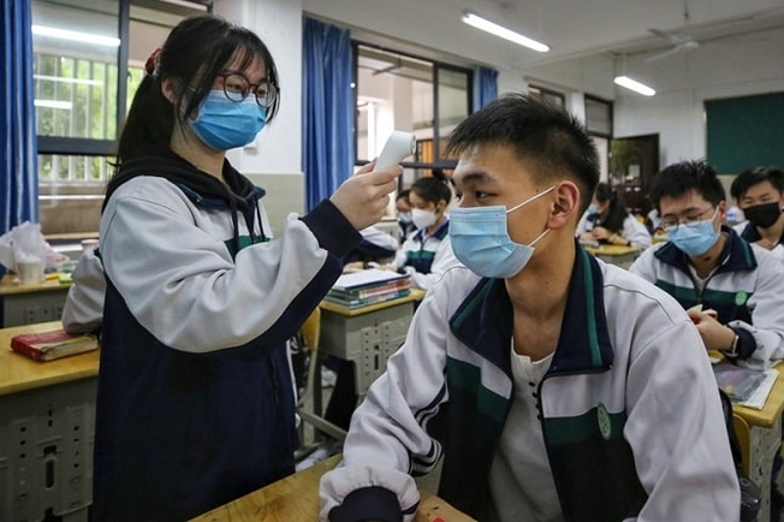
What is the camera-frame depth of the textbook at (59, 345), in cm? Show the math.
Edge pixels: (12, 350), (97, 339)
Actual size across the line of sight ≈ 28.8 cm
Size in pixels = √((97 − 12)² + (350 − 339)²) = 86 px
Focal length ≈ 490 px
Depth = focal length × actual size / size in pixels = 490 × 28.8 / 86 = 164.1 cm
